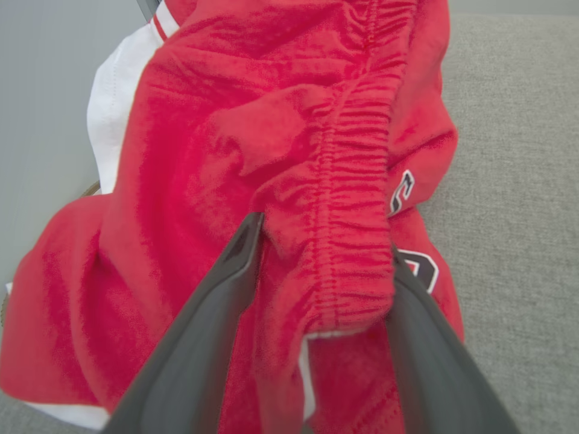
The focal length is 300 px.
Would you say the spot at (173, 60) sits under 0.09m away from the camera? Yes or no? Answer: No
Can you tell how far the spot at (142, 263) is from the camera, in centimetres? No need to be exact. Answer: ~11cm
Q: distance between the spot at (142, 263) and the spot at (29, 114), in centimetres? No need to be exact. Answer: ~49cm
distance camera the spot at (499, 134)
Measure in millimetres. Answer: ~158mm
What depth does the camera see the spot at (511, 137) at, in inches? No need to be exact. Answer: ~6in
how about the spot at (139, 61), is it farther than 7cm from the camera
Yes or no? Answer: Yes
